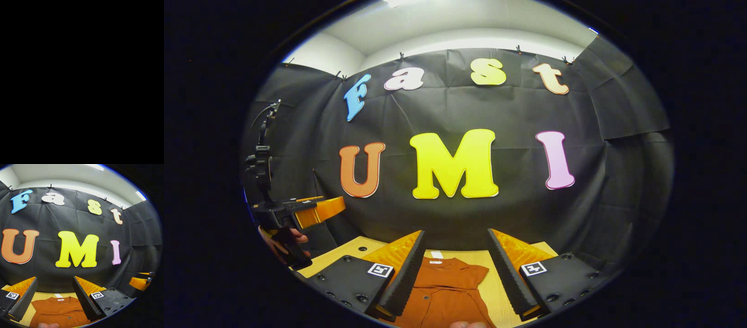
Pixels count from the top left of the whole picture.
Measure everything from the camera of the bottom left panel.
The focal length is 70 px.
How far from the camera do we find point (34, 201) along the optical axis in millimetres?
460

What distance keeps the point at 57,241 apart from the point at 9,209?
630 mm

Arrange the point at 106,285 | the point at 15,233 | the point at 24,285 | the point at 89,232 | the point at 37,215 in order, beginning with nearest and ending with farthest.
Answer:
the point at 24,285 → the point at 15,233 → the point at 37,215 → the point at 89,232 → the point at 106,285

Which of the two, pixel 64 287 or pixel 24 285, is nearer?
pixel 24 285

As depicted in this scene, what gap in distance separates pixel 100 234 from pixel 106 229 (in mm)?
111

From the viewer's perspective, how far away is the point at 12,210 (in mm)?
361

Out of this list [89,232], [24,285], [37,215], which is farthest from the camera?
[89,232]

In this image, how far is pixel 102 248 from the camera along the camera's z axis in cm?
67.4

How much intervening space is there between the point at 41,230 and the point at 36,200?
1.265 feet

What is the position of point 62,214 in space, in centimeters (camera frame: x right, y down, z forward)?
(-15.0, -30.9, 55.5)

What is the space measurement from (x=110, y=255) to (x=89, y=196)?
2.664 feet

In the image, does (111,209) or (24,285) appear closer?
(24,285)

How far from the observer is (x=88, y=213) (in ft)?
2.19

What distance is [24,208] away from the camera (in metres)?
0.42

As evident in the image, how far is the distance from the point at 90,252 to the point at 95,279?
319mm

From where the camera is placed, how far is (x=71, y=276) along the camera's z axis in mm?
530

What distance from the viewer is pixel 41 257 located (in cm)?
45.0

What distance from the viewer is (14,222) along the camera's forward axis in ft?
1.24

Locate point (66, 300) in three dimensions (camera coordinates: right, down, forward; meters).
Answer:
(-0.076, 0.521, 0.445)

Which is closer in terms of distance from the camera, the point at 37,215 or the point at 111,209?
the point at 37,215

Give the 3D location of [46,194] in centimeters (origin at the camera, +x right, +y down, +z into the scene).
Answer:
(-29.9, -61.5, 51.5)

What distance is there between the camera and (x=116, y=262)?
0.75 metres

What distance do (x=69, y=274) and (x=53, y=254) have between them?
0.22 m
